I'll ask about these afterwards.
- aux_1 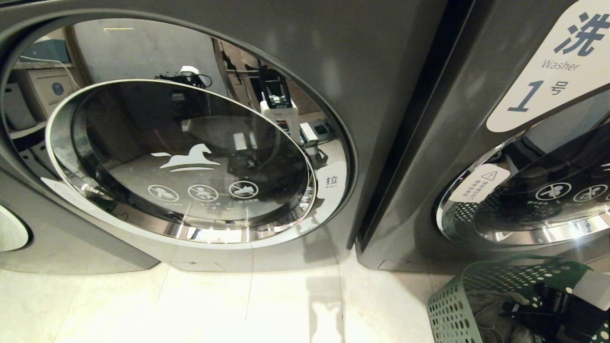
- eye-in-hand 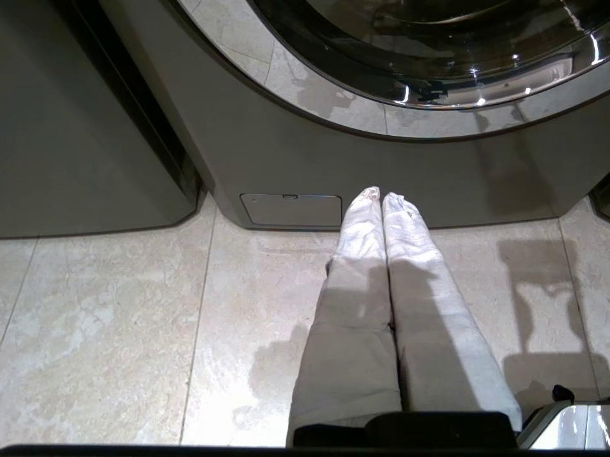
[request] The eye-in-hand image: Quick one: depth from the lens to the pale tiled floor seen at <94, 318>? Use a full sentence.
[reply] Seen from the camera, the pale tiled floor seen at <94, 318> lies at a depth of 74 centimetres.
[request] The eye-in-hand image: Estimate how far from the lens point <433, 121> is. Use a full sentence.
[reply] The estimated depth of point <433, 121> from the camera is 45 centimetres.
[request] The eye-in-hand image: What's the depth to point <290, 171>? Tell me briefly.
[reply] The camera sees point <290, 171> at a depth of 58 centimetres.
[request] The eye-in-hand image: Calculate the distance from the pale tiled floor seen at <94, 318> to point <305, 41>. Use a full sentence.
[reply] A straight line from the pale tiled floor seen at <94, 318> to point <305, 41> would be 61 centimetres long.
